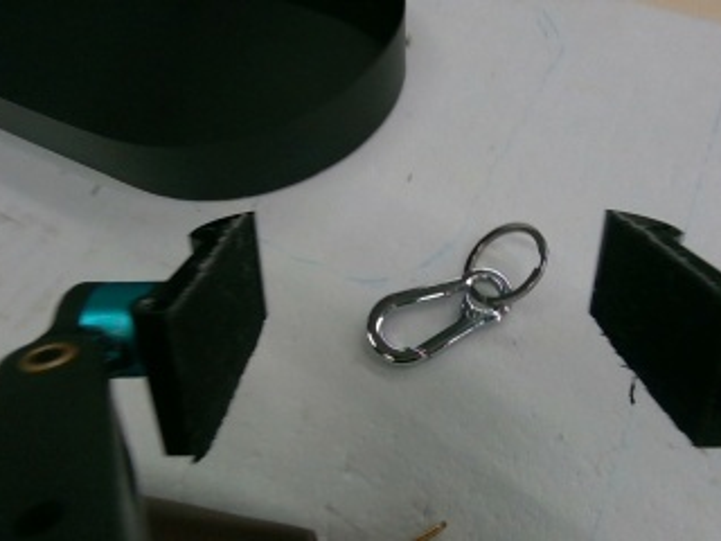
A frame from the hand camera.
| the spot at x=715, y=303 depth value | 0.072 m |
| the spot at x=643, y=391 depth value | 0.139 m |
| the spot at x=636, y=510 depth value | 0.123 m |
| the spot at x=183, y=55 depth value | 0.243 m |
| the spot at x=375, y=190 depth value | 0.190 m |
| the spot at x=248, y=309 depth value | 0.097 m |
